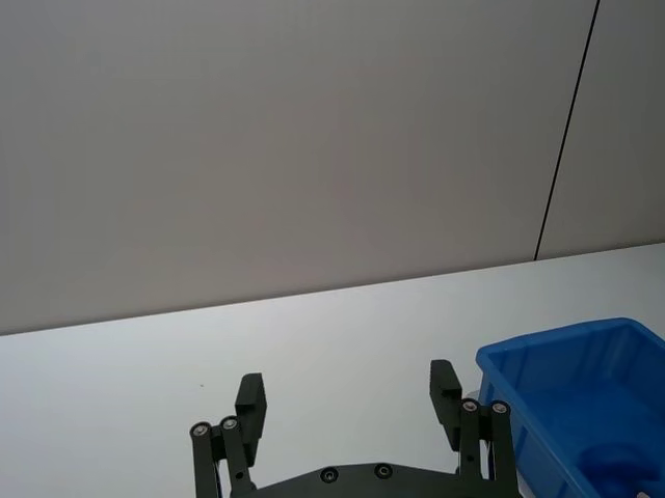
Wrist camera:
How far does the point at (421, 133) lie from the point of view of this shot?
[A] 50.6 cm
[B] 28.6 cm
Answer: A
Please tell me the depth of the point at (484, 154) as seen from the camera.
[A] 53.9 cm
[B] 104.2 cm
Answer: A
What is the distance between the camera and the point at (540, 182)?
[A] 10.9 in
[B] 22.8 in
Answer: B
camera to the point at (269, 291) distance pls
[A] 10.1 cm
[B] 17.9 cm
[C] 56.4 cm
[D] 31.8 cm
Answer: C
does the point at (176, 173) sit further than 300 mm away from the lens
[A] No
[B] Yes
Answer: B
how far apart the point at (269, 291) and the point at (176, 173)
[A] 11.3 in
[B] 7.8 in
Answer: B
